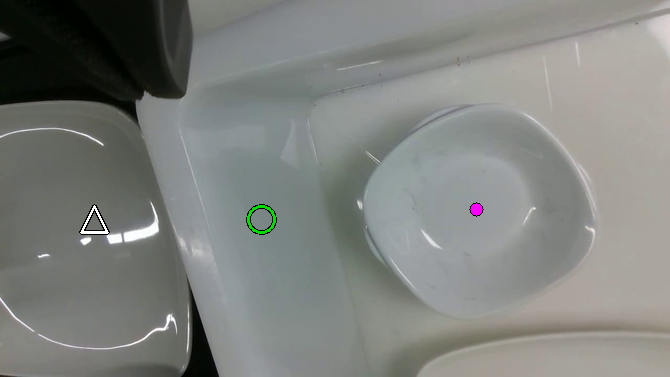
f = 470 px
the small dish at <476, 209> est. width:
4.9 in
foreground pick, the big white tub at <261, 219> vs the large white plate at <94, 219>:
The big white tub
